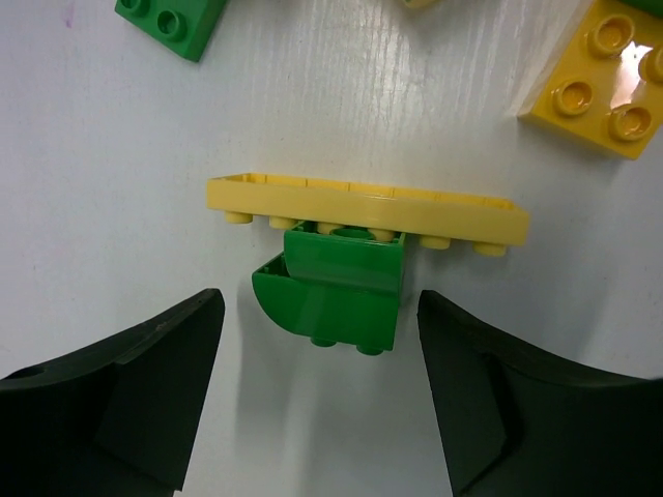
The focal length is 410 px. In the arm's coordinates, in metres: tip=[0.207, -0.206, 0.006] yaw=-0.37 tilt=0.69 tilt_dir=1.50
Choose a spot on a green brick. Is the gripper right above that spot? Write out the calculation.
Green brick: pixel (182, 25)
Going straight down, the gripper lands at: (318, 298)
Offset right in the image ~ -0.044 m
Offset up in the image ~ 0.094 m
Image right, in the arm's axes = (cos(yaw), sin(yaw)) = (cos(-0.37), sin(-0.37)) = (0.932, -0.362)
Image up, in the arm's axes = (-sin(yaw), cos(yaw)) = (0.362, 0.932)
Move = offset right * image right + offset up * image up = -0.044 * (0.932, -0.362) + 0.094 * (0.362, 0.932) = (-0.007, 0.104) m
New position = tip + move = (0.207, -0.206) + (-0.007, 0.104) = (0.200, -0.102) m
Distance to move = sqrt((-0.007)**2 + 0.104**2) = 0.104 m
Lined up (within 0.02 m)? 0.104 >= 0.02, so no
